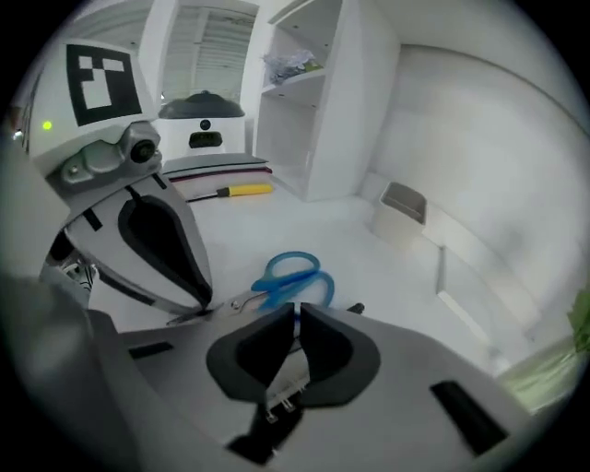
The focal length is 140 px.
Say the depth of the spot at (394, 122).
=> 26.8 cm
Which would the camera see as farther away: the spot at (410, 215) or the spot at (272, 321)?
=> the spot at (410, 215)
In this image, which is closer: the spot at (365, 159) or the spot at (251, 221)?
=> the spot at (251, 221)
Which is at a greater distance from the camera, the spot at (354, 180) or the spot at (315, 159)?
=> the spot at (354, 180)
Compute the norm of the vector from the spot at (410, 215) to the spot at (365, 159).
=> 20.2 cm
